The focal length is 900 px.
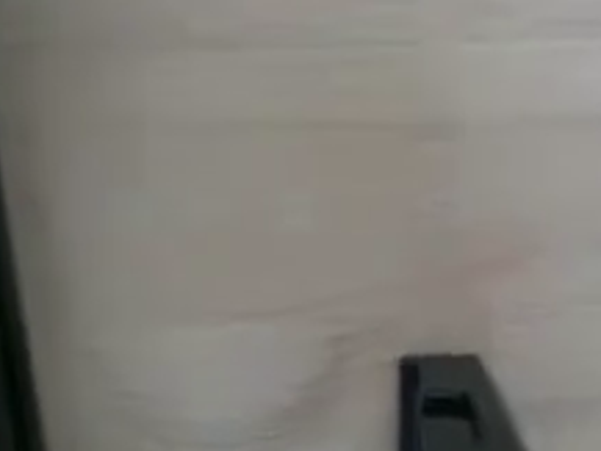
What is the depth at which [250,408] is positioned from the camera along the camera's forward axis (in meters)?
0.16

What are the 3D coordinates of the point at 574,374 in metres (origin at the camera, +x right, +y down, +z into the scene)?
(0.050, 0.027, 0.158)

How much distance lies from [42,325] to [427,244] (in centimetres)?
6.8

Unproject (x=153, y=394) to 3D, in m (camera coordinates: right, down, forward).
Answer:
(-0.026, 0.030, 0.162)

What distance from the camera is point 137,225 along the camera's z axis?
15.7 centimetres

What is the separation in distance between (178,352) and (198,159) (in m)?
0.03

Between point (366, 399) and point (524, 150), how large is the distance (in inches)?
2.05

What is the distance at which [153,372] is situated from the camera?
0.16 meters

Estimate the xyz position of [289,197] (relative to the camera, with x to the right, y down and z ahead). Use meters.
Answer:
(-0.001, -0.004, 0.154)

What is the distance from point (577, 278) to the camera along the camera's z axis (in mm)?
155

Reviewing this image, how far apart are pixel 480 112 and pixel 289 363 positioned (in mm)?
55

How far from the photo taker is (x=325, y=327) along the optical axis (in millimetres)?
158

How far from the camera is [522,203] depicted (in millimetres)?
153

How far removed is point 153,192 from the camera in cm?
15.5

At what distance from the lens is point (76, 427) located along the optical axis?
0.537 ft

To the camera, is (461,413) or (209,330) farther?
(209,330)

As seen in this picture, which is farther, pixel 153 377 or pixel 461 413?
pixel 153 377

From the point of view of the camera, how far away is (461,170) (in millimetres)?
152
